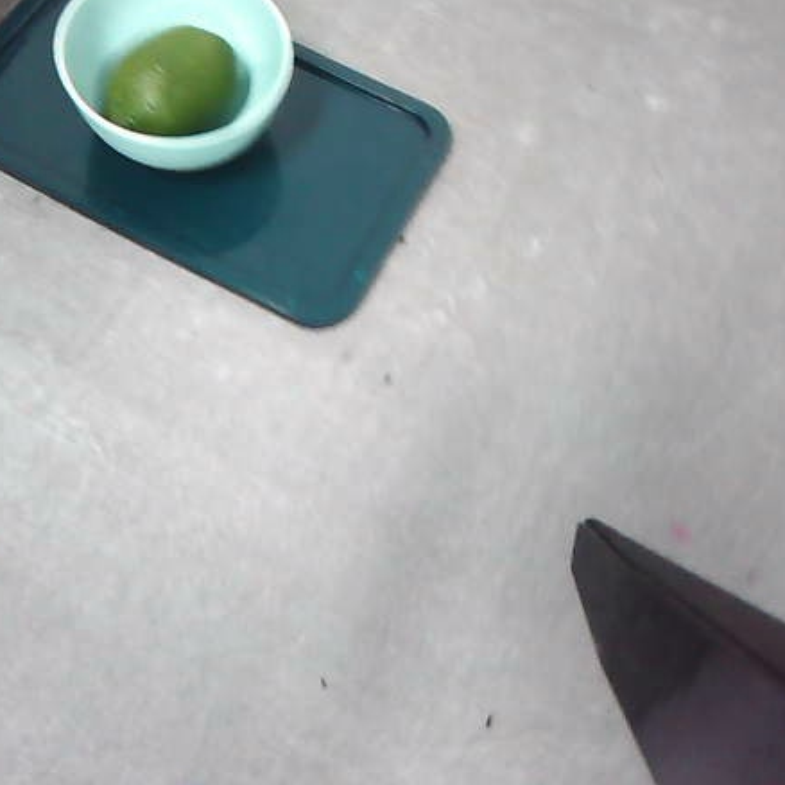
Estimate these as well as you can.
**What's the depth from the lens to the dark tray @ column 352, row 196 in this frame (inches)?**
It's about 18.0 in away.

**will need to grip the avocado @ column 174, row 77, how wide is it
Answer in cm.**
Around 6.5 cm across.

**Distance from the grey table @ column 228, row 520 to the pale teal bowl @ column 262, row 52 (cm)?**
It's about 24.9 cm.

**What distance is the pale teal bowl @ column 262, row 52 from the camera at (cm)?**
Somewhere near 43.8 cm.

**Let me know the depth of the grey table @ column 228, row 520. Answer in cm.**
38.7 cm, roughly.

